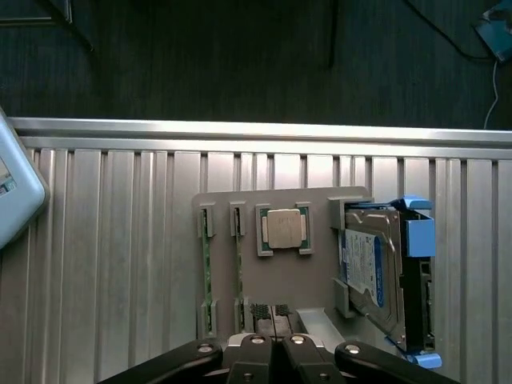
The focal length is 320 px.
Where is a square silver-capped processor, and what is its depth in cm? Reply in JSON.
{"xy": [283, 222], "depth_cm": 35.4}
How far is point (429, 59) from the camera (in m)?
1.275
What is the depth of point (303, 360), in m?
0.095
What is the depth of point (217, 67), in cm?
122.6
